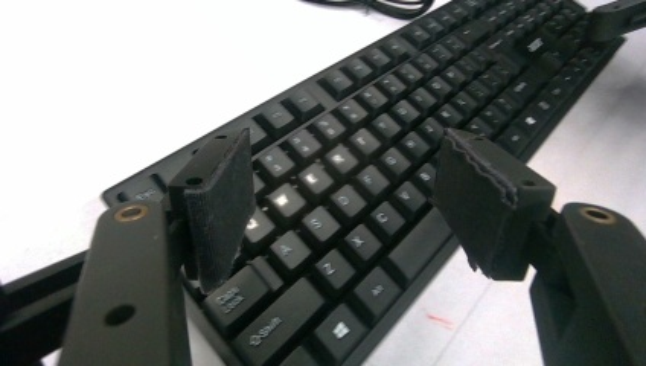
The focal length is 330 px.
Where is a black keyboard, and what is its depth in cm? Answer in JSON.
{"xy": [485, 70], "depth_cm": 24.0}
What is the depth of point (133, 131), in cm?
17.7
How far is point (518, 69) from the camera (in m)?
0.245
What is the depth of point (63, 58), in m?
0.191
